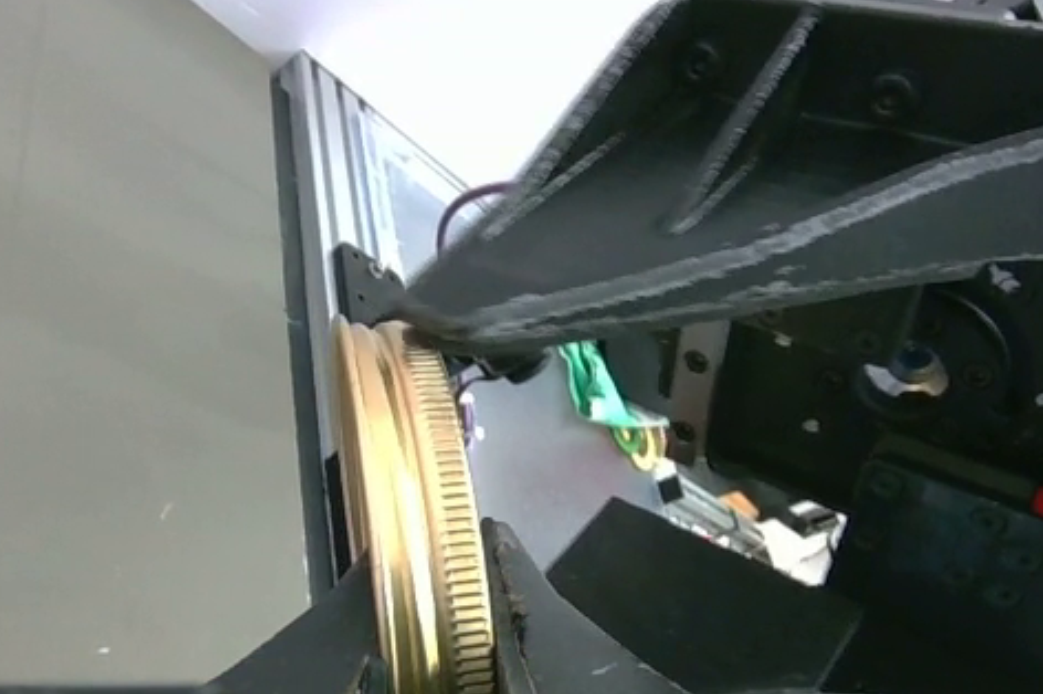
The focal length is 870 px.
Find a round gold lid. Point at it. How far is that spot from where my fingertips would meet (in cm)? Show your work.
Where the fingertips would meet: at (445, 541), depth ≈ 14.9 cm
Round gold lid: at (425, 562), depth ≈ 9.2 cm
Forward = object depth − fingertip depth = 9.2 − 14.9 = -5.7 cm
Right of the fingertips ≈ -0.2 cm
Down from the fingertips ≈ -0.5 cm
Total distance = √(forward² + right² + down²) = √((-5.7)² + (-0.2)² + (-0.5)²) = 5.7 cm
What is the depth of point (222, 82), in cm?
62.7
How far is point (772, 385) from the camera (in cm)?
19.0
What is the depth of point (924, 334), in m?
0.164
